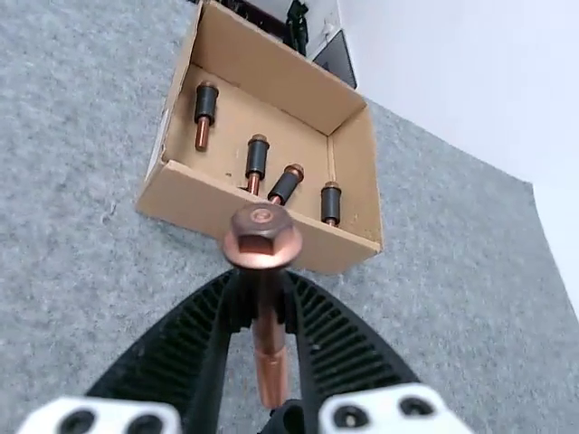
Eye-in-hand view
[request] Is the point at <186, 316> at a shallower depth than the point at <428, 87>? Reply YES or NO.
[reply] YES.
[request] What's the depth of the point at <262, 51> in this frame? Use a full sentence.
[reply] The point at <262, 51> has a depth from the camera of 36.7 centimeters.
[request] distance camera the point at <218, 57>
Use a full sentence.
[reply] The point at <218, 57> sits 37.4 centimeters from the camera.
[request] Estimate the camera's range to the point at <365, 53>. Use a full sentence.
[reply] From the lens, the point at <365, 53> is about 104.7 centimeters away.
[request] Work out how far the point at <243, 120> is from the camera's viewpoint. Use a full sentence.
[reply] In camera coordinates, the point at <243, 120> has a depth of 39.0 centimeters.
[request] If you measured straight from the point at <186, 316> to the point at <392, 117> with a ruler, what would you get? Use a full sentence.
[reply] The vector from the point at <186, 316> to the point at <392, 117> has a length of 53.9 centimeters.
